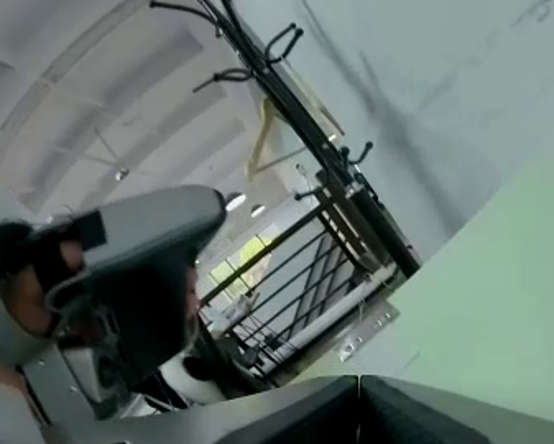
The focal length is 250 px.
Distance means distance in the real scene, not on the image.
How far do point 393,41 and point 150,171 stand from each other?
6.068m

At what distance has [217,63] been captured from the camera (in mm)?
3974

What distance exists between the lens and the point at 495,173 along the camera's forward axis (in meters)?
0.363

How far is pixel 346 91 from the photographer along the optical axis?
77.7cm

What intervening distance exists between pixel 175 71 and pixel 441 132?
4362mm

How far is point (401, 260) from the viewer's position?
568 millimetres

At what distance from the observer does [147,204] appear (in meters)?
0.124

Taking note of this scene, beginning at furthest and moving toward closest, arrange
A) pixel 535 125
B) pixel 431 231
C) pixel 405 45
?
1. pixel 431 231
2. pixel 405 45
3. pixel 535 125

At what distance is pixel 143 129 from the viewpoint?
4.511 meters

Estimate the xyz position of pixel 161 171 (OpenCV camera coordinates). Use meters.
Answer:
(-2.662, -1.161, 5.869)

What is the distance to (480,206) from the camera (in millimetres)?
455

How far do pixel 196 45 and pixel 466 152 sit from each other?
4.226 meters

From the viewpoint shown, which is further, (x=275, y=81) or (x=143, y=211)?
(x=275, y=81)

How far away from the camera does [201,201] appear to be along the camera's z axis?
0.135 metres

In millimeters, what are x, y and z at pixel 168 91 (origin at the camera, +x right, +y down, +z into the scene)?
(-1862, -2134, 4040)

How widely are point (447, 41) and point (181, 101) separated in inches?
192.72

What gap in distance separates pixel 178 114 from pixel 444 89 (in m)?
5.078

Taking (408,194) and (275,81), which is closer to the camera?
(275,81)

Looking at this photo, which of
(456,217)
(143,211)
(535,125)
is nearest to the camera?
(143,211)

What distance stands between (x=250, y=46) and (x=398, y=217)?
0.850 meters

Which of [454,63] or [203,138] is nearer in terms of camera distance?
[454,63]

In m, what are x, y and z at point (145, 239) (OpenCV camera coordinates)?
(-0.062, 0.007, 0.118)

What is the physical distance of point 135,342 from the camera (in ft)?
0.451
